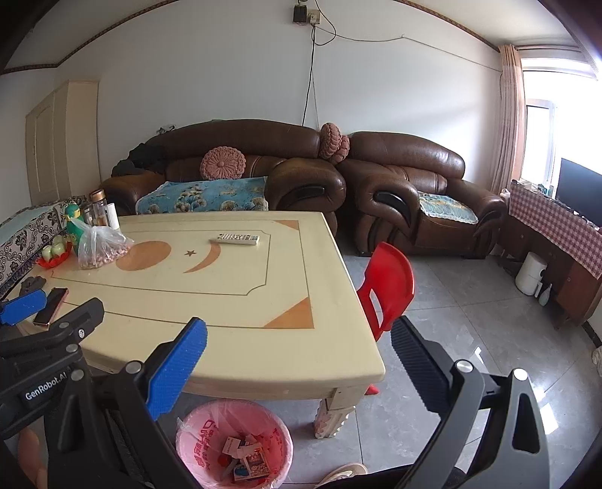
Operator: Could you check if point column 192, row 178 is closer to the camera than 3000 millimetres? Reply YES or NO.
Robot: YES
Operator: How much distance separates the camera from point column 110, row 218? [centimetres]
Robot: Approx. 75.9 centimetres
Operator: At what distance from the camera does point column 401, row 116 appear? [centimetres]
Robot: Approx. 188.0 centimetres
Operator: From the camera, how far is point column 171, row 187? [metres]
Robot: Approx. 1.531 metres
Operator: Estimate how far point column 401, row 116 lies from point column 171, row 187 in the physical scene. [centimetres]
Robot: Approx. 223.1 centimetres
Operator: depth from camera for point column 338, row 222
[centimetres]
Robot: Approx. 174.5 centimetres
